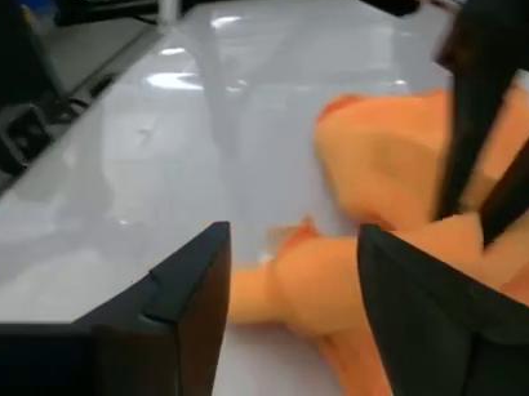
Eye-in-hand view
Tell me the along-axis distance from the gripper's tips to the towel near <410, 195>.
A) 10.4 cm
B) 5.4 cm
A) 10.4 cm
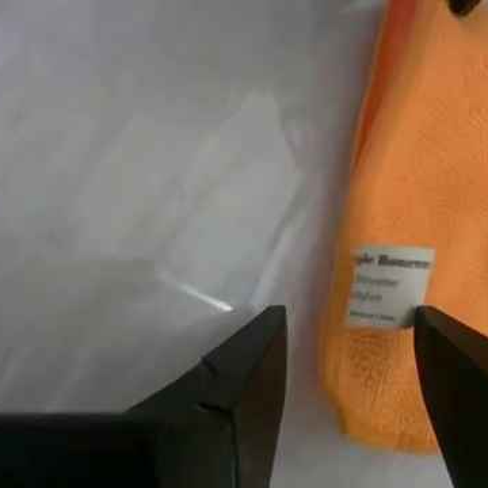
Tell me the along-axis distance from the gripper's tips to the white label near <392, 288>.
0.8 cm
